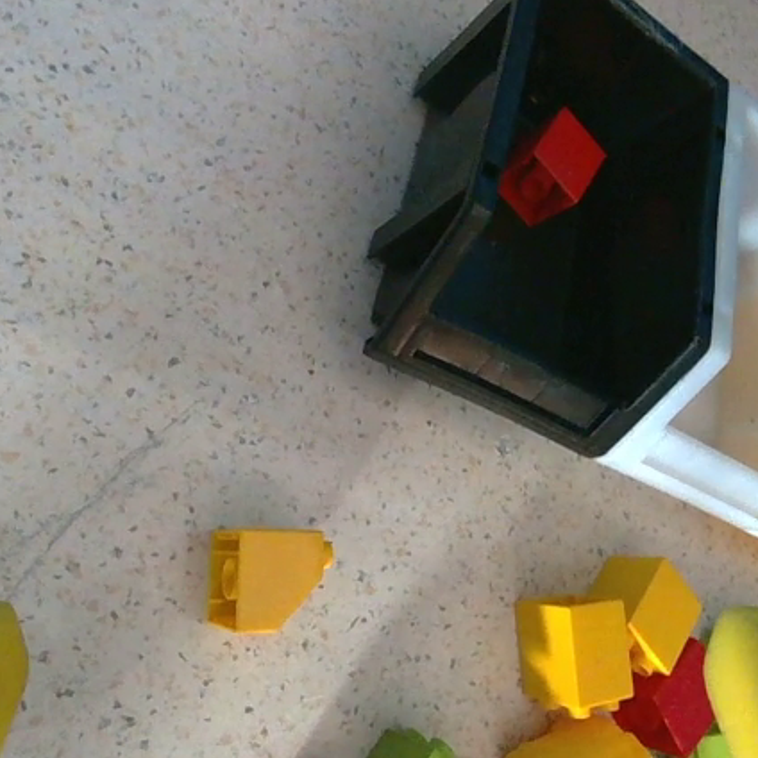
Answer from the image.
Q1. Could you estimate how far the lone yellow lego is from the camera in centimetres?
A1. 21.7 centimeters

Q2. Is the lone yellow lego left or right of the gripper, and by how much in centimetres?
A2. Left: 3.1 centimeters

